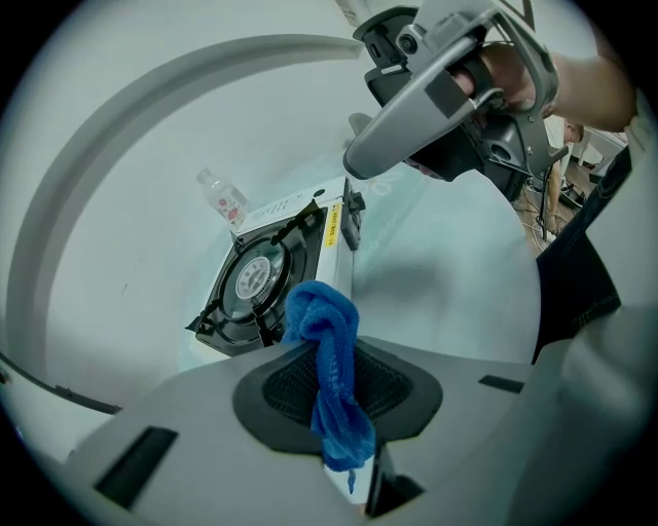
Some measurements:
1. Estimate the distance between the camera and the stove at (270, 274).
7.6 inches
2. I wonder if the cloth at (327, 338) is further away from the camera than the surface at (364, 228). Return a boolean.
False
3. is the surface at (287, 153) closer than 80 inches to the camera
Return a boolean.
True
